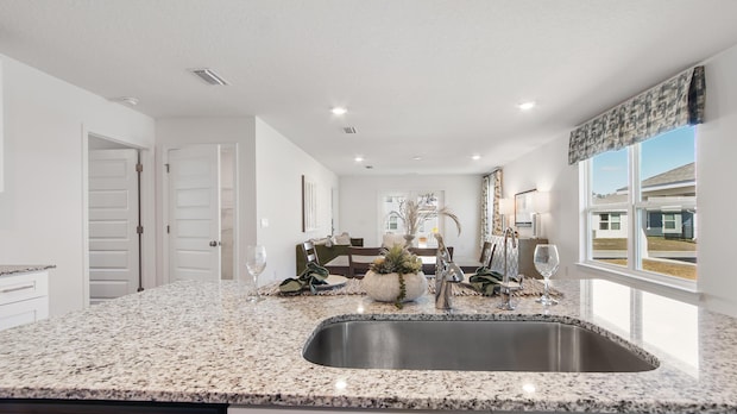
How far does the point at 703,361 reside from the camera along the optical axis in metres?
0.84

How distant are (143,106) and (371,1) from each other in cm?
286

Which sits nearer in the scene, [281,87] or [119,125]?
[281,87]

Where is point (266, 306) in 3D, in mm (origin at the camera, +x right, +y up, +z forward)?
(-361, -352, 1366)

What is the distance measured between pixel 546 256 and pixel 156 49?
2.50 metres

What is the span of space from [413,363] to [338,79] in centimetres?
224

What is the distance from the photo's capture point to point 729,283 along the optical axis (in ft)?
8.08

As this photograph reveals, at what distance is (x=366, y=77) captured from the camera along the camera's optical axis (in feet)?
9.41

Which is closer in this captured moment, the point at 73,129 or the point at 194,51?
the point at 194,51

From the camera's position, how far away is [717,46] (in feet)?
7.82

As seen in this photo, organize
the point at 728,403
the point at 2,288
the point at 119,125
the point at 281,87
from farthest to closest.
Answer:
1. the point at 119,125
2. the point at 281,87
3. the point at 2,288
4. the point at 728,403

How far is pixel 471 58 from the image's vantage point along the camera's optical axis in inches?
99.0

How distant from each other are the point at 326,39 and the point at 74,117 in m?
2.34

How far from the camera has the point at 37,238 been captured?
9.13ft

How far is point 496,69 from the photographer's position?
2.70 m

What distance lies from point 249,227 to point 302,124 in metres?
1.31

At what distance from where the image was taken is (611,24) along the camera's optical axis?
2.05 m

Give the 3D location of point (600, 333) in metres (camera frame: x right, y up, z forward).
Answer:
(0.67, -0.36, 1.10)

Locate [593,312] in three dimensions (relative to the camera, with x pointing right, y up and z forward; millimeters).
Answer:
(744, -347, 1264)

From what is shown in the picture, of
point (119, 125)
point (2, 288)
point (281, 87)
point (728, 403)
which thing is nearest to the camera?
point (728, 403)

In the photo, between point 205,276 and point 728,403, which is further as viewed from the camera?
point 205,276

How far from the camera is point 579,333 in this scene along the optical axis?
1.18 meters

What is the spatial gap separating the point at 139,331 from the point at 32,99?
8.81 feet
